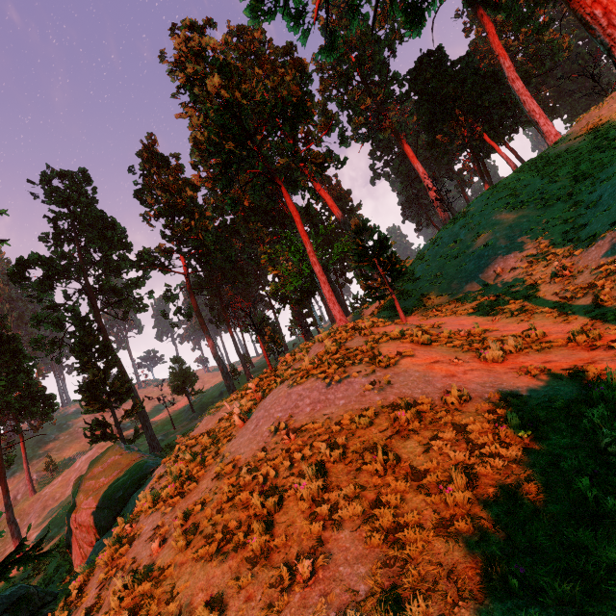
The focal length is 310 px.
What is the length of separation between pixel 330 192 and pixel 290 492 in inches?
2296

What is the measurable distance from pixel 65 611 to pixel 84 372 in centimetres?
2655

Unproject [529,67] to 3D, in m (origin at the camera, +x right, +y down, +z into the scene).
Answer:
(33.49, -36.26, 46.50)

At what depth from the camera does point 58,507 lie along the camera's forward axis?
114 feet

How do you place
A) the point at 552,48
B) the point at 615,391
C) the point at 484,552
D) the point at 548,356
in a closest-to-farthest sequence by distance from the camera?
the point at 484,552 < the point at 615,391 < the point at 548,356 < the point at 552,48

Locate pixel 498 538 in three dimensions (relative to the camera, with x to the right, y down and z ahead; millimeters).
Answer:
(2117, 2567, 3430)

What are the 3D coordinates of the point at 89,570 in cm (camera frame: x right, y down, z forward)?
(-582, 697, 819)

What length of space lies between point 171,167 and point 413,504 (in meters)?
38.9

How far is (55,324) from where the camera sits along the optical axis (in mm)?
32062

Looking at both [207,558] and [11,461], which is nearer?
[207,558]

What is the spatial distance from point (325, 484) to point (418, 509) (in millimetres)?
1663

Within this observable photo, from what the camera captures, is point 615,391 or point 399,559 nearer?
point 399,559

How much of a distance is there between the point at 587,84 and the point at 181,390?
106060 mm

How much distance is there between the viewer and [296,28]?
32.2 feet

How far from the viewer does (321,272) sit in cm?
1953

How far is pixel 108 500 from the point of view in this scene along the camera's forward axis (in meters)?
14.5

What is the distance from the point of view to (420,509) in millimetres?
4203

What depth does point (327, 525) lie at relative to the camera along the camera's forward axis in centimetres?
461

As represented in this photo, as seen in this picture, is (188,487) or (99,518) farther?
(99,518)

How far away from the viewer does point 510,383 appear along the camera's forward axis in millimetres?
6445

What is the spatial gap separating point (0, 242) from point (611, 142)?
46790 millimetres

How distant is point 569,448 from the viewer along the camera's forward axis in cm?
428

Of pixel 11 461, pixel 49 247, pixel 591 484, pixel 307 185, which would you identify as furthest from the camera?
pixel 49 247
